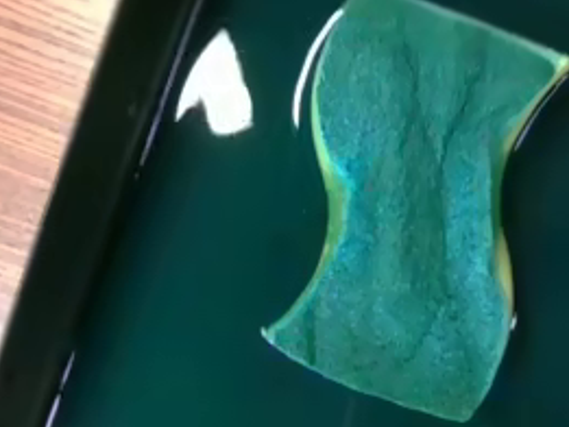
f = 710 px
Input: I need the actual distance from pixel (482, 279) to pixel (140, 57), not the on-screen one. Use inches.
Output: 4.7 in.
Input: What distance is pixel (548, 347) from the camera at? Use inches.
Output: 8.8 in.
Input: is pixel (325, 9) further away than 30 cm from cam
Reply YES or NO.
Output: NO.
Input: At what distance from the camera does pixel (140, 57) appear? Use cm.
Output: 21.9 cm.
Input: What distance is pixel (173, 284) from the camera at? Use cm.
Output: 24.5 cm.
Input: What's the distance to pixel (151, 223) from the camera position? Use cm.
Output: 24.4 cm.
